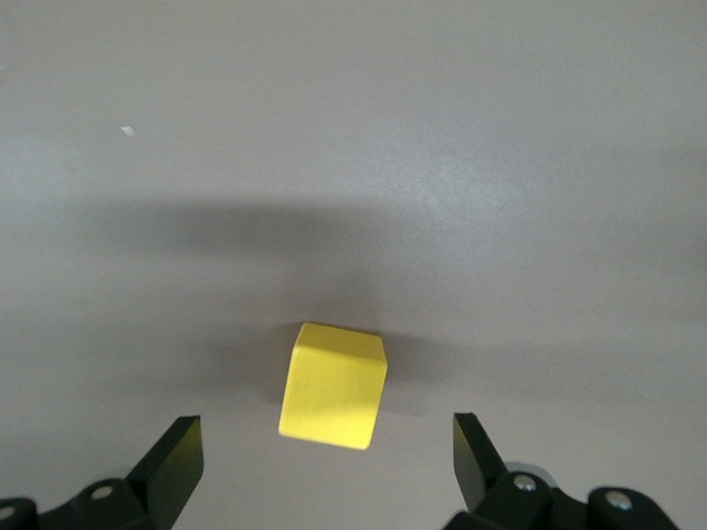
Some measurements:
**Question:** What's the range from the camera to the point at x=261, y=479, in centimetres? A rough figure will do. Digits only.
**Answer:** 28

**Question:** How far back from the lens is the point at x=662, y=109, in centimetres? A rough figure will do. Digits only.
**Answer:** 24

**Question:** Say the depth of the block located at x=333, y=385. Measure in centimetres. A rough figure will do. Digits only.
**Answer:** 22

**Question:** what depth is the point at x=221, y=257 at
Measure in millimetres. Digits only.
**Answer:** 257

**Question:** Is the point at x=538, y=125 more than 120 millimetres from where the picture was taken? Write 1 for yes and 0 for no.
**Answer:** 1

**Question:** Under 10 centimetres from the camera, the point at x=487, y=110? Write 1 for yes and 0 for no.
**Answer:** 0

